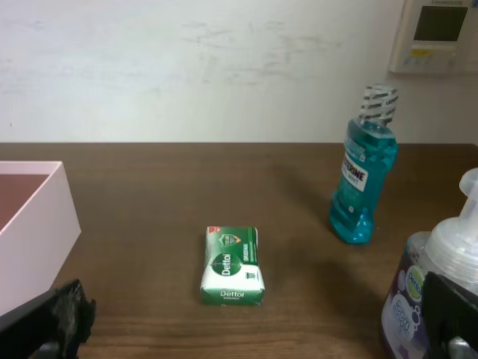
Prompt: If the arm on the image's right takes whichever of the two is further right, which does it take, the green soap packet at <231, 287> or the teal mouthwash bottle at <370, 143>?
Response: the teal mouthwash bottle

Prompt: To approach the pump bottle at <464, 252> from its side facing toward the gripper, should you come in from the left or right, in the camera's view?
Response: left

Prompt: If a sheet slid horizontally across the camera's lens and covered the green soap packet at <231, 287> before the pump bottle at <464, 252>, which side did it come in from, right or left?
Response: left

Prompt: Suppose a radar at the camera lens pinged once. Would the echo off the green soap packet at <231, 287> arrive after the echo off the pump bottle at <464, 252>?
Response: yes

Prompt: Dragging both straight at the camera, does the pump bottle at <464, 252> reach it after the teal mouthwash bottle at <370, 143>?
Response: no

